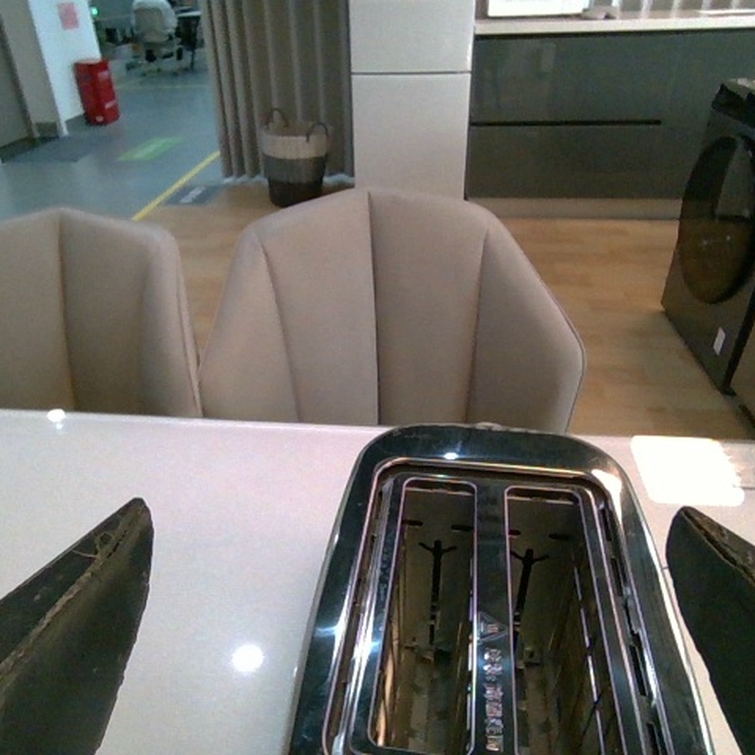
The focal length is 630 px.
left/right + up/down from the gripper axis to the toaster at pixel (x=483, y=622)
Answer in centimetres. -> right 4.4, down 14.4
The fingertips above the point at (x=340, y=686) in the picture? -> yes
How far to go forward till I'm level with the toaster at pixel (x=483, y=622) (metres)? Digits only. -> 0.098
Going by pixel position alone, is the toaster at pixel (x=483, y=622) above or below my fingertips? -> below
